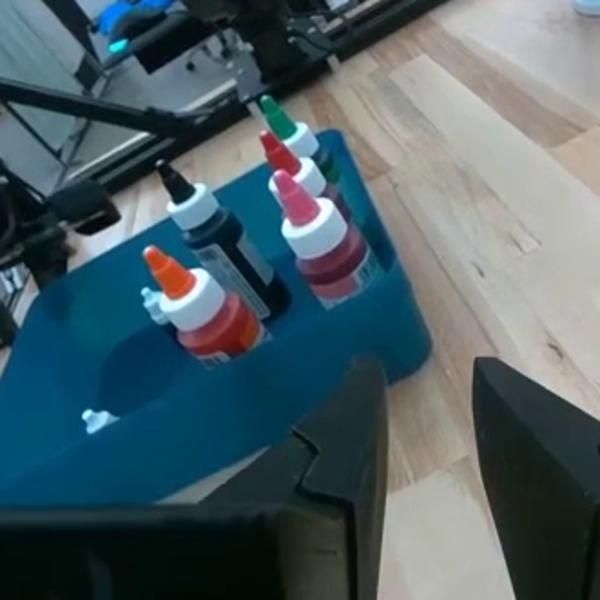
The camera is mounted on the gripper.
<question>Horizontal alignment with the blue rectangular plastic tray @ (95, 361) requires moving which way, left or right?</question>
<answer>left</answer>
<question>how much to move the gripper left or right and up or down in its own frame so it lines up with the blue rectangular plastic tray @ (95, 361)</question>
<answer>left: 21.4 centimeters / down: 15.1 centimeters</answer>
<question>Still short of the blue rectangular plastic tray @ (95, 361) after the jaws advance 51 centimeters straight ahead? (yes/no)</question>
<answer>no</answer>
